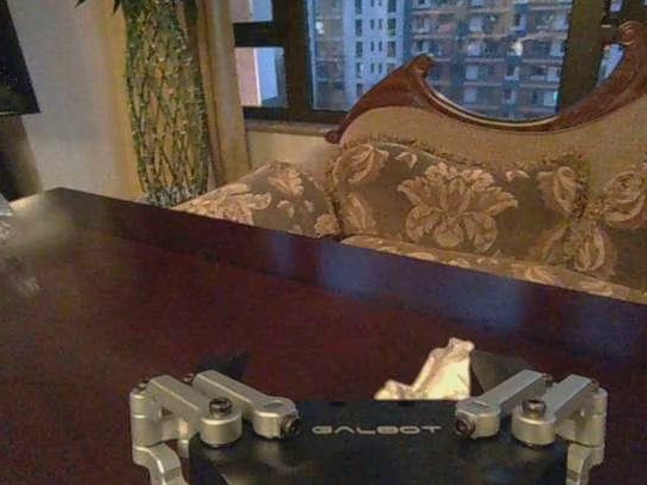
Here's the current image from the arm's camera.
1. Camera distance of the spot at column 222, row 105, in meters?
Close to 2.420 m.
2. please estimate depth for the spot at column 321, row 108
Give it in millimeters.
Looks like 2528 mm.
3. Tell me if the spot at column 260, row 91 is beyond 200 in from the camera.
no
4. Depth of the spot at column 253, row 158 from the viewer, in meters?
About 2.768 m from the camera.
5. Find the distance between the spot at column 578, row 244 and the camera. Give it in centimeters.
The depth is 111.2 cm.
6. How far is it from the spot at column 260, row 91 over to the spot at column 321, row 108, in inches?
Looks like 15.3 in.
